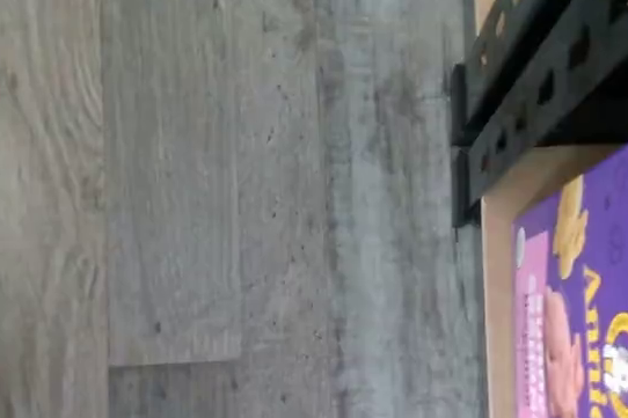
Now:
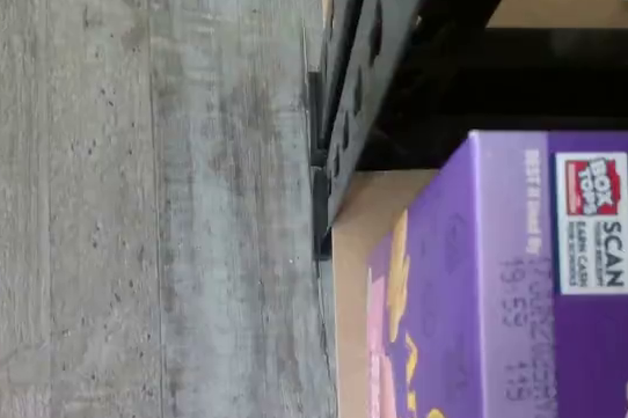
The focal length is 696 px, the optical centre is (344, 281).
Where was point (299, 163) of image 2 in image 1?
[441, 144]
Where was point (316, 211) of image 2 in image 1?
[459, 184]
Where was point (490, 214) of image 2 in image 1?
out of view
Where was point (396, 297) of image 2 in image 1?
[569, 243]
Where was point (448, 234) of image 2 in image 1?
out of view
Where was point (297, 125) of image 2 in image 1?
[439, 111]
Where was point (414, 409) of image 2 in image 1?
[594, 321]
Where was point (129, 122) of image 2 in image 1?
[300, 112]
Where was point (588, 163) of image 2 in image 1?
out of view
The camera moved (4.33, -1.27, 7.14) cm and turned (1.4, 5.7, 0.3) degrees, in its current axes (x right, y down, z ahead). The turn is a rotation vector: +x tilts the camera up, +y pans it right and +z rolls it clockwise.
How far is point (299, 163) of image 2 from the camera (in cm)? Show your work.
In image 1: (441, 144)
Lens distortion: small
Corrected for the turn = (441, 144) rotated by (-1.4, -5.7, -0.3) degrees = (370, 162)
Shift in x = 370 − 299 = 71 px
Pixels from centre = 370 − 344 = 26 px
Depth = (focal length × move right − pixels from centre × move ahead) ÷ shift = (696 × 4.33 − 26 × 7.14) ÷ 71 = (3013.68 − 185.64) ÷ 71 = 2828.04 ÷ 71 = 39.8 cm
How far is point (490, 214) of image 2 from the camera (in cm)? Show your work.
In image 1: out of view, so can't triangulate
Depth ≈ 12.1 cm
